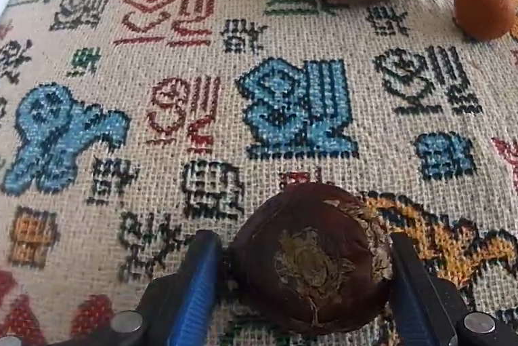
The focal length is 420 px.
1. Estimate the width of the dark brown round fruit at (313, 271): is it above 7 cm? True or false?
false
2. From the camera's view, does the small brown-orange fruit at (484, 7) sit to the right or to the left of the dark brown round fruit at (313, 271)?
right
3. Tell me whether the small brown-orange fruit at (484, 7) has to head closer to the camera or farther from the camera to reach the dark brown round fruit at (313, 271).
closer
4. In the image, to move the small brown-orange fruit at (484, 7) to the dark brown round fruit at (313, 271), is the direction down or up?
down
